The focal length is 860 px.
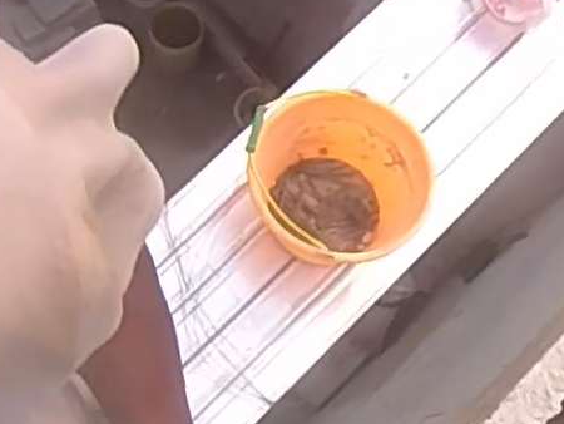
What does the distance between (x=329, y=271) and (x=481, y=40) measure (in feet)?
1.804

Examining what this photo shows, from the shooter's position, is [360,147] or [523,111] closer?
[360,147]

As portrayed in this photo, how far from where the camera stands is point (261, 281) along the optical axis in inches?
59.22

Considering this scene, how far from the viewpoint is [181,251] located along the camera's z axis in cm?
149.3

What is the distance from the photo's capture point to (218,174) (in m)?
1.531

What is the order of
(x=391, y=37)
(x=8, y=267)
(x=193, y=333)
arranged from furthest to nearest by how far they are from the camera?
(x=391, y=37) > (x=193, y=333) > (x=8, y=267)

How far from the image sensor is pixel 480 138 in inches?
65.45

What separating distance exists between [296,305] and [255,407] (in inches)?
7.46

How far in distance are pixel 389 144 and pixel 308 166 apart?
0.532 ft

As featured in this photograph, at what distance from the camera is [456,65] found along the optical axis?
165.8 centimetres

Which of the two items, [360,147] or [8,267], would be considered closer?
[8,267]

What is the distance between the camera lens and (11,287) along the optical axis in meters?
0.191

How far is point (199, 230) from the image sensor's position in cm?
150.6

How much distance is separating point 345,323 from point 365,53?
0.506m

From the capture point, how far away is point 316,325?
1.485 meters

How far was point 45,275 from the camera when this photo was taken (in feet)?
0.644

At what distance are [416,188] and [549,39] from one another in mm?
437

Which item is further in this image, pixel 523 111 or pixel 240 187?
pixel 523 111

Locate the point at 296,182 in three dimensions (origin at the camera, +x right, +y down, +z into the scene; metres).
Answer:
(0.025, -0.052, 1.551)

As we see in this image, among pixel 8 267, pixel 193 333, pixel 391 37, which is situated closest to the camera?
pixel 8 267

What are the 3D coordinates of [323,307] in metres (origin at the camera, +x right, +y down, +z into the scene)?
(0.073, 0.167, 1.491)

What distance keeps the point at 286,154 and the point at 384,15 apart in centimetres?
34.2

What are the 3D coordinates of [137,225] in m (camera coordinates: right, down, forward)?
(-0.063, 0.006, 0.368)
